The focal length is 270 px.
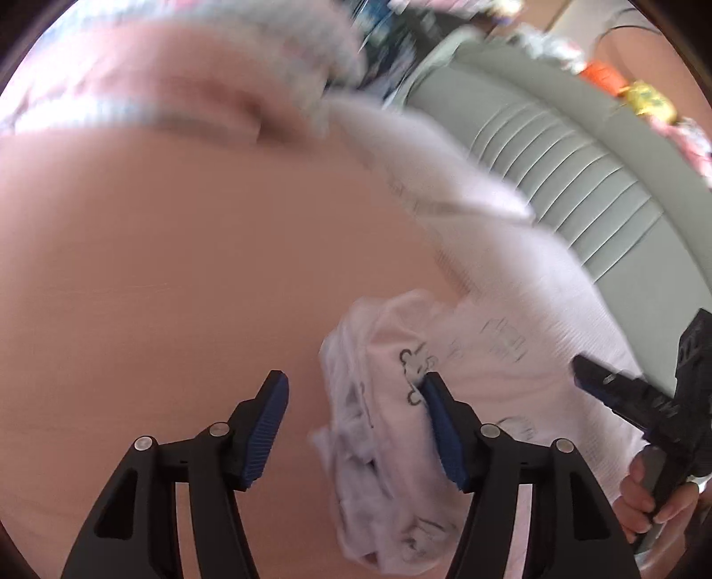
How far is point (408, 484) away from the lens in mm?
85

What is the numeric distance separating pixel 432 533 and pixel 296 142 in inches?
17.57

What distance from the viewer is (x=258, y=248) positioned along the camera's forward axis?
196mm

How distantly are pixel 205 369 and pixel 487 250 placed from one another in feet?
1.13

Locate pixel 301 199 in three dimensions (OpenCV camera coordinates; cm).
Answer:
(-5.1, -10.4, 26.1)

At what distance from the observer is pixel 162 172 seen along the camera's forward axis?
0.664 feet

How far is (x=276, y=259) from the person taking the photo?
0.642 ft

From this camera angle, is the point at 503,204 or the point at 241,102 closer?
the point at 241,102

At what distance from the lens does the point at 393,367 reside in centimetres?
11.1

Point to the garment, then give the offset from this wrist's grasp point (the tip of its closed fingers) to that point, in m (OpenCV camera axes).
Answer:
(401, 428), offset (0.018, 0.013, -0.035)

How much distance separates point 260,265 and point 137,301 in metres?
0.09

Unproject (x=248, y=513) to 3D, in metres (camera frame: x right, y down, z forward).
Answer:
(-0.047, 0.096, 0.091)

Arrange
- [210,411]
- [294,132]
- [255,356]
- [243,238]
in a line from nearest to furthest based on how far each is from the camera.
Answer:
[210,411] < [255,356] < [243,238] < [294,132]

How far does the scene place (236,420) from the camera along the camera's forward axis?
0.08 m

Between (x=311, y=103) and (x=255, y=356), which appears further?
(x=311, y=103)

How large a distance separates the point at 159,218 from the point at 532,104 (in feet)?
2.89

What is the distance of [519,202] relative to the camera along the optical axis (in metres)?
0.48

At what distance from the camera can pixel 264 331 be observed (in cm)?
15.7
